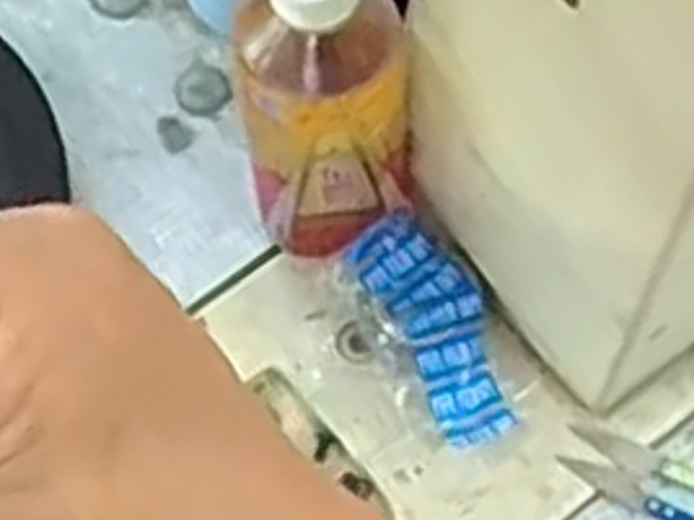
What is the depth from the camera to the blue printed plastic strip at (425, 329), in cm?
66.6
